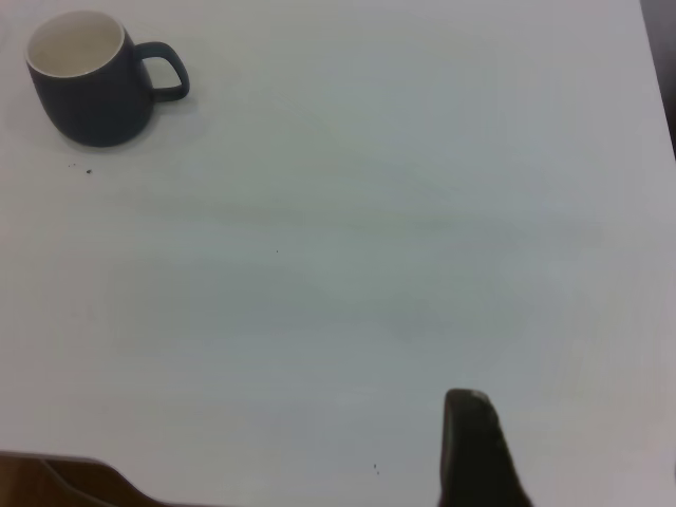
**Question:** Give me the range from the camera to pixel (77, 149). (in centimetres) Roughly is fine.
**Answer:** From the viewpoint of this photo, pixel (77, 149) is 57 centimetres away.

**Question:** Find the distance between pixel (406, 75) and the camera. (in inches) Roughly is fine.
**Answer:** Along the camera's viewing axis, pixel (406, 75) is 24 inches out.

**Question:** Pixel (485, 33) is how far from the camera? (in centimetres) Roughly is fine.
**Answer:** In this image, the depth of pixel (485, 33) is roughly 63 centimetres.

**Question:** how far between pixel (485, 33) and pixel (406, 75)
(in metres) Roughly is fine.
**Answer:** Pixel (406, 75) lies at a distance from pixel (485, 33) of about 0.09 metres.

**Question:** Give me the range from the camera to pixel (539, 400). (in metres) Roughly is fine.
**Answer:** Pixel (539, 400) appears at a camera distance of 0.46 metres.

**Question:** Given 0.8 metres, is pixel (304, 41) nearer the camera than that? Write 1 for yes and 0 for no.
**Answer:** 1

